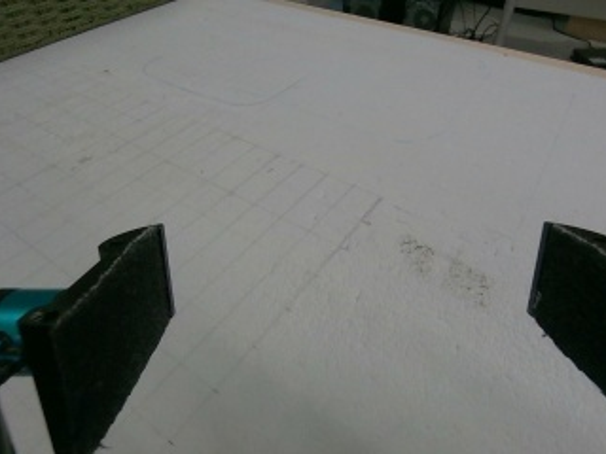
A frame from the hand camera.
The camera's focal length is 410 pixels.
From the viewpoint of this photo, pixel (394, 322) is 7.4 inches away.
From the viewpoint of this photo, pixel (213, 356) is 6.9 inches away.
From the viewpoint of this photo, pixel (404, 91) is 13.6 inches away.
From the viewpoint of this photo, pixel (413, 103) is 13.0 inches away.
